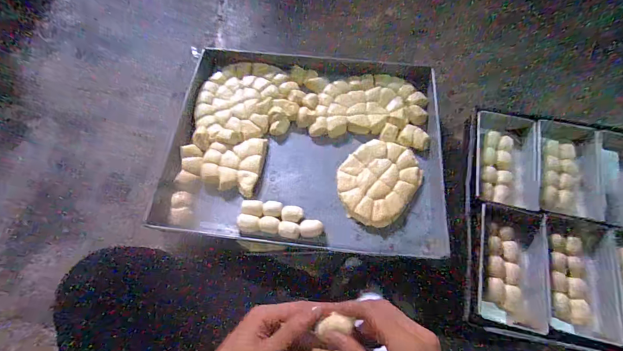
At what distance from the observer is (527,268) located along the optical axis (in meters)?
0.595

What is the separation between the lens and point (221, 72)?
27.09 inches

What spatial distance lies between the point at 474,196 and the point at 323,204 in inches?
11.30

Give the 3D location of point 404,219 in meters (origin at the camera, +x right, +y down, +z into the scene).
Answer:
(0.176, 0.083, 0.599)

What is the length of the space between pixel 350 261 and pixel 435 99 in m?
0.366

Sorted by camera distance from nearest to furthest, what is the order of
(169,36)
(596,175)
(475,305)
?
(475,305), (596,175), (169,36)

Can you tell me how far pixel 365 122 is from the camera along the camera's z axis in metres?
0.650

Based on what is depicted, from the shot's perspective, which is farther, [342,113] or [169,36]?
[169,36]

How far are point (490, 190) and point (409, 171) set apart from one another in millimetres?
183

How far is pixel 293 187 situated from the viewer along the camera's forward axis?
2.065 ft

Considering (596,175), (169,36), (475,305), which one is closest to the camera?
(475,305)

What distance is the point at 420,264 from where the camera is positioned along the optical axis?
22.50 inches

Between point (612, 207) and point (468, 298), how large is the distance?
0.425 meters

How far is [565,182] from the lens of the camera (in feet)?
2.117

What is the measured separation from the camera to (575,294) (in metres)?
0.566

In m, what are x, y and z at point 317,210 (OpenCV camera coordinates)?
(0.010, 0.069, 0.608)

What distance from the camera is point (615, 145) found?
0.684 meters

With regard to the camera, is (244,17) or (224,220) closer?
(224,220)

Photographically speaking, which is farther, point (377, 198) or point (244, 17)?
point (244, 17)

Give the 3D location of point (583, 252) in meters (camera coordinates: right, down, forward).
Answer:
(0.503, 0.143, 0.591)

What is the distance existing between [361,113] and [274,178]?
226mm

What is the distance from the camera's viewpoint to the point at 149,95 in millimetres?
772

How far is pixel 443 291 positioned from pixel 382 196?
0.639 ft
